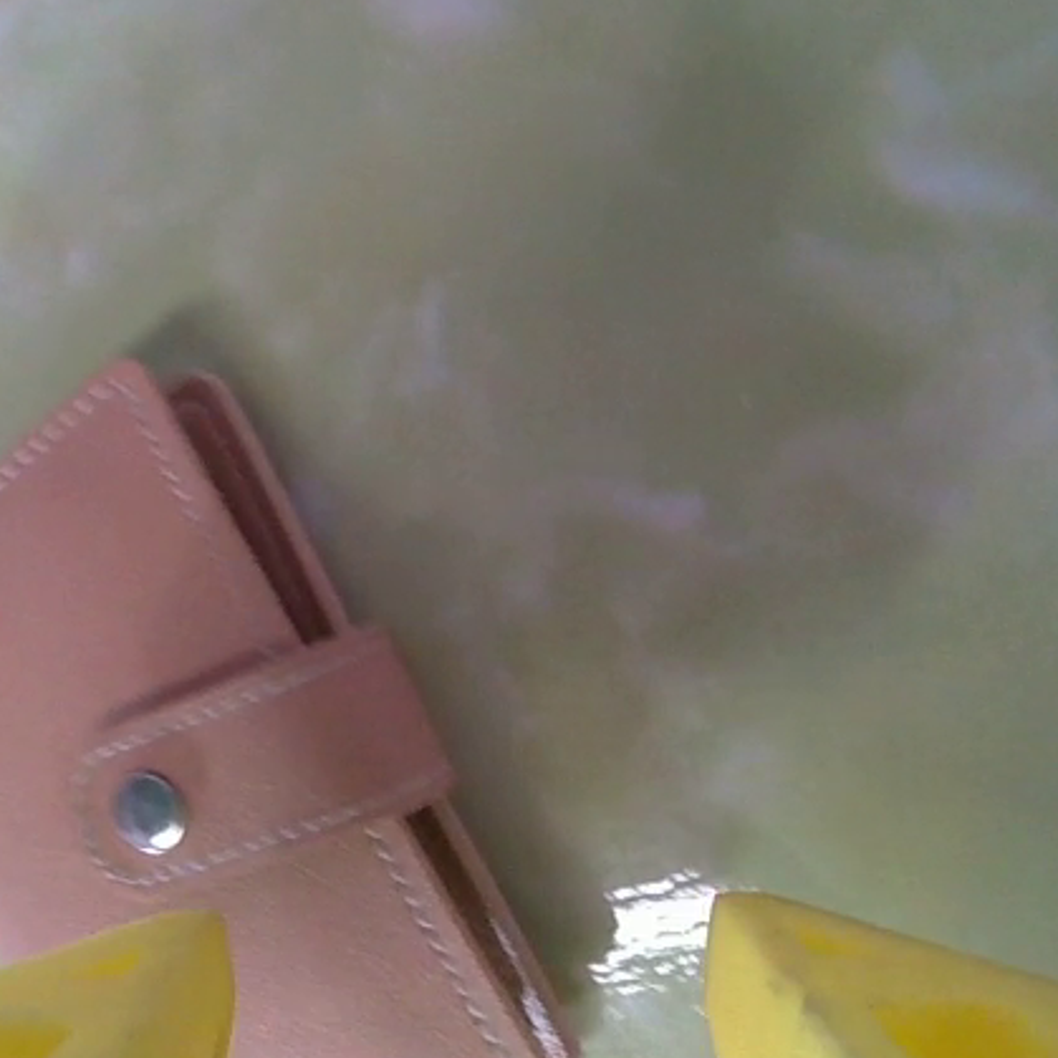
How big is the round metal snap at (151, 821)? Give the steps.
Physical size ≈ 1.0 cm
Opposite edges: (151, 773), (151, 854)
Apparent size = 854 - 773 = 81 px
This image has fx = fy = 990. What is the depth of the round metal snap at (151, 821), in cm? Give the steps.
Distance from the camera = focal length · physical size / apparent size = 990 · 1.0 / 81 = 12.2 cm
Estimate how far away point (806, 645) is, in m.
0.112
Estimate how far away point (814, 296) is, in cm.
10.8
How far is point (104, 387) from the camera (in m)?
0.128
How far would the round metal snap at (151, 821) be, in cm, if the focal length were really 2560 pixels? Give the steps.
Distance from the camera = focal length · physical size / apparent size = 2560 · 1.0 / 81 = 31.6 cm
